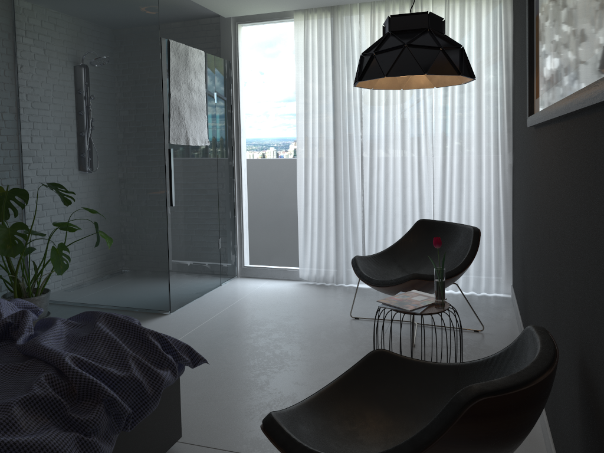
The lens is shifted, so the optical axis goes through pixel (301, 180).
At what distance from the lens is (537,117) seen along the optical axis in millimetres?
2188

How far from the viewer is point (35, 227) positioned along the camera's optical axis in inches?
172

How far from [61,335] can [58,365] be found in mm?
279

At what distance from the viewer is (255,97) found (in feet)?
16.5

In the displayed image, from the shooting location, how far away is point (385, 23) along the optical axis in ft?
8.73

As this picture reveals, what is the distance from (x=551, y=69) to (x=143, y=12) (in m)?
2.99

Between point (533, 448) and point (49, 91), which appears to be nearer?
point (533, 448)

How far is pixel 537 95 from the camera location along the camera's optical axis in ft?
8.07

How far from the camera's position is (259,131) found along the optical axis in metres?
5.03

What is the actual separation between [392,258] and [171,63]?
2246mm

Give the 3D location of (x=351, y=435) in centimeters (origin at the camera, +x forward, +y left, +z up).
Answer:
(174, -17, -85)

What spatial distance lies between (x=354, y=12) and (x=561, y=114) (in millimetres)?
3224

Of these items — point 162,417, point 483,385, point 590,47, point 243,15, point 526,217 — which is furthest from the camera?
point 243,15

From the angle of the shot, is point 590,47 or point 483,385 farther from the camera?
point 590,47

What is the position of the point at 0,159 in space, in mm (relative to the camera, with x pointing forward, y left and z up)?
(4193, 2428, 165)

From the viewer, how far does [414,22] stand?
2488mm

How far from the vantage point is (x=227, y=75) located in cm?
494

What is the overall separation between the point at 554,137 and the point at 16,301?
2.34 m

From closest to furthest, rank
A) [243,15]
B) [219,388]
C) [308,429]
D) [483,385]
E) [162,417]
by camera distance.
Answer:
[483,385] < [308,429] < [162,417] < [219,388] < [243,15]

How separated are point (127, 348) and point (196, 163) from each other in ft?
8.84

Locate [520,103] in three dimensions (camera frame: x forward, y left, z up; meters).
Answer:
(3.49, -1.46, 0.51)

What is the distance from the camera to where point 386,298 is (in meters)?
2.75

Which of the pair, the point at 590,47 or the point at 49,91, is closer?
the point at 590,47
